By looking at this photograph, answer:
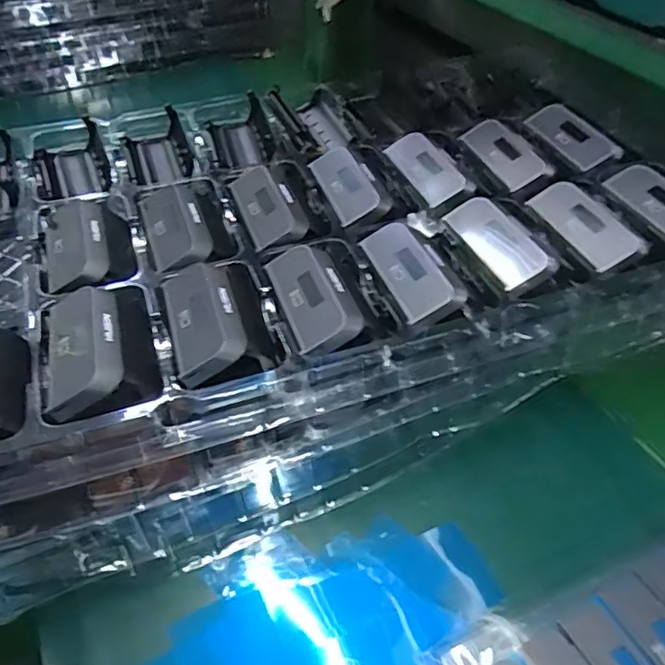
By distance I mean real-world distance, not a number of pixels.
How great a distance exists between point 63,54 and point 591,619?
80.3cm

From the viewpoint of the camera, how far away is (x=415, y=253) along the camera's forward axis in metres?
0.32

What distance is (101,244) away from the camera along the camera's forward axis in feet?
1.08

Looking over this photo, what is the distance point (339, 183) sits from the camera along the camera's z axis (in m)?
0.38

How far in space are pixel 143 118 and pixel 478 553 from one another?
39.1cm

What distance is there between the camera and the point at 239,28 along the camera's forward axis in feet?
2.56

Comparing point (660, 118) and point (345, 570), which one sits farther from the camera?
point (660, 118)

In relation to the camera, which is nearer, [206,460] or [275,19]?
[206,460]

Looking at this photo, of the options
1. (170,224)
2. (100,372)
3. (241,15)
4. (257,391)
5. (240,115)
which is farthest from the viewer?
(241,15)

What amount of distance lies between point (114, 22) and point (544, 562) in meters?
0.75

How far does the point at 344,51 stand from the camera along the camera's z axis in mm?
475

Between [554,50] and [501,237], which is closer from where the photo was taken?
[501,237]

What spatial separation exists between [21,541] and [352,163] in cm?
28.6

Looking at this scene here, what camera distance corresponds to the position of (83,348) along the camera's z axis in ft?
0.89

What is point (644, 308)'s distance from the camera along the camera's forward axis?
33.0cm

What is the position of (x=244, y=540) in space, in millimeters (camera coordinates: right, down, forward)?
(-49, 116, 319)

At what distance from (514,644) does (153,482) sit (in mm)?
194

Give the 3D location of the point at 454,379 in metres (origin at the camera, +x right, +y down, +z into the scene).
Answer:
(0.068, 0.027, 0.321)

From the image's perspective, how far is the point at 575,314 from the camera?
0.33 metres

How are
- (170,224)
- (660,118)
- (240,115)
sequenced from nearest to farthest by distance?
(170,224) < (240,115) < (660,118)

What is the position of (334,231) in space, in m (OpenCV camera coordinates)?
(0.001, -0.062, 0.354)

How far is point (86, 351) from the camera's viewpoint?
0.27m

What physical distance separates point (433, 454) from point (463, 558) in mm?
67
